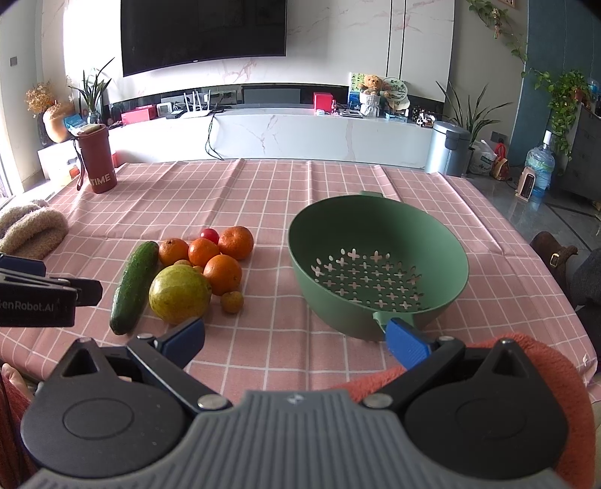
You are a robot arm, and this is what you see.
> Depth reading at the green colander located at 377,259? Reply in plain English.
37.3 cm, roughly.
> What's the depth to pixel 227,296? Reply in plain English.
About 29.3 cm.
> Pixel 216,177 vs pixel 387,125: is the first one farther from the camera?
no
